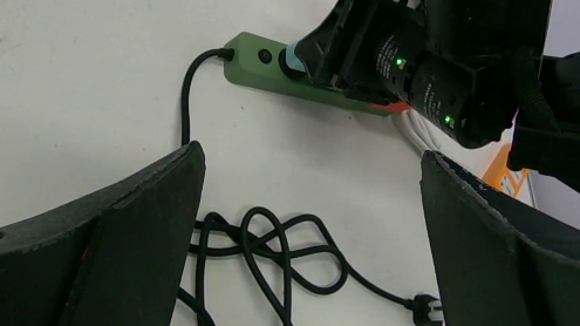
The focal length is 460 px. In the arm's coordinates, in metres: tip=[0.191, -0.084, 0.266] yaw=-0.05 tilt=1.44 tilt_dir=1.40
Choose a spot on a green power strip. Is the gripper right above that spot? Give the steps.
Green power strip: pixel (252, 68)
Where the gripper would land: (67, 260)
Offset right in the picture: about 0.108 m
Offset up in the picture: about 0.194 m
Picture right, in the arm's axes = (cos(yaw), sin(yaw)) = (cos(-0.05), sin(-0.05)) = (0.999, -0.050)
Picture up, in the arm's axes = (-sin(yaw), cos(yaw)) = (0.050, 0.999)
Move = offset right * picture right + offset up * picture up = 0.108 * (0.999, -0.050) + 0.194 * (0.050, 0.999) = (0.118, 0.188) m
Target = tip + move = (0.191, -0.084) + (0.118, 0.188) = (0.309, 0.104) m
Distance to move = sqrt(0.118^2 + 0.188^2) = 0.222 m
Lined up (within 0.02 m)? 0.222 >= 0.02, so no
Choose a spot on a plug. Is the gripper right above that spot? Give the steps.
Plug: pixel (427, 308)
Where the gripper would land: (67, 260)
Offset right in the picture: about 0.381 m
Offset up in the picture: about -0.005 m
Picture right, in the arm's axes = (cos(yaw), sin(yaw)) = (cos(-0.05), sin(-0.05)) = (0.999, -0.050)
Picture up, in the arm's axes = (-sin(yaw), cos(yaw)) = (0.050, 0.999)
Move = offset right * picture right + offset up * picture up = 0.381 * (0.999, -0.050) + (-0.005) * (0.050, 0.999) = (0.380, -0.024) m
Target = tip + move = (0.191, -0.084) + (0.380, -0.024) = (0.571, -0.108) m
Distance to move = sqrt(0.380^2 + (-0.024)^2) = 0.381 m
Lined up (within 0.02 m)? 0.381 >= 0.02, so no
